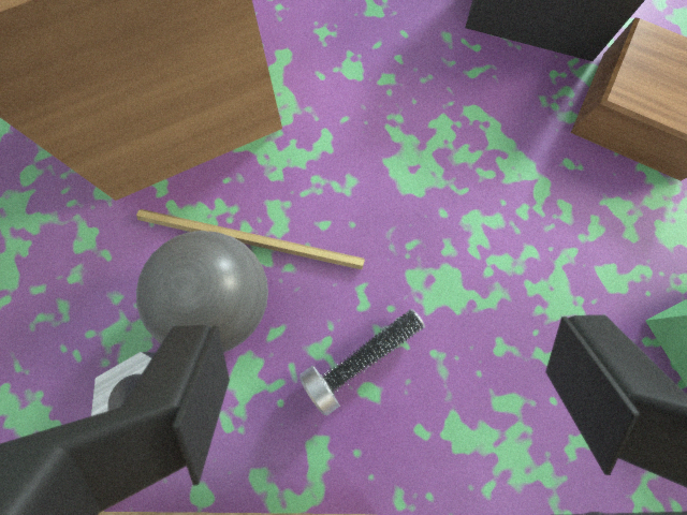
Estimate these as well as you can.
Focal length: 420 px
nearer item, the ball @ (203,287) vs the point at (667,137): the ball @ (203,287)
the block @ (134,84) distance from lens: 4.4 inches
distance from camera to the bolt @ (356,363): 5.2 inches
the point at (631,208) camera range: 6.2 inches
dist the block @ (134,84) to the ball @ (203,287): 2.2 inches
